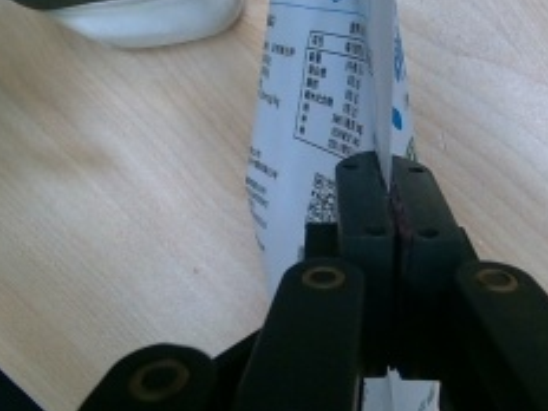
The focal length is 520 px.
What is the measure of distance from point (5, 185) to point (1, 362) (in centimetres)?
8.1

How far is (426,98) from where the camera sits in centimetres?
22.4

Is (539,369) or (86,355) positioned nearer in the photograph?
(539,369)

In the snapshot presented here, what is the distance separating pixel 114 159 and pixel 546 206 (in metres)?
0.198

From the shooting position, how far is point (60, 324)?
0.248 meters

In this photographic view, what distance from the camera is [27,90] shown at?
0.790 feet

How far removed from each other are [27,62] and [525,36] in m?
0.225

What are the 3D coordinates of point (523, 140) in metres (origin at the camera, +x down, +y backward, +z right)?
(-0.030, -0.222, 0.114)

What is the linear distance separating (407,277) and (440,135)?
162 mm

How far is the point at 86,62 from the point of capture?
0.778 ft

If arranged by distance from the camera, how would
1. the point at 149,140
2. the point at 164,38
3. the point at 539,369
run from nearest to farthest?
1. the point at 539,369
2. the point at 164,38
3. the point at 149,140

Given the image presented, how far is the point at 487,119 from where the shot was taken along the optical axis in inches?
8.77

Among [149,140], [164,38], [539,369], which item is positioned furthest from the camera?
[149,140]

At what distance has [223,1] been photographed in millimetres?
203

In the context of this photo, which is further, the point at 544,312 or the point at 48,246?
the point at 48,246

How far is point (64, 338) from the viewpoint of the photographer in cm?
24.9

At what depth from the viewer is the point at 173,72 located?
0.234 metres

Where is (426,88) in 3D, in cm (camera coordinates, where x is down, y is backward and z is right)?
(-5.3, -22.4, 6.9)

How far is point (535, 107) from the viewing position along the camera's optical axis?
22.0 cm

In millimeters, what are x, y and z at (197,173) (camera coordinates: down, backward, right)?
(-15, -237, -34)

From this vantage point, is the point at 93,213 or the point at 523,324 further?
the point at 93,213

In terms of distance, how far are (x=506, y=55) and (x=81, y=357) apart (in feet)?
0.779

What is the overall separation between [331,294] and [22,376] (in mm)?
228
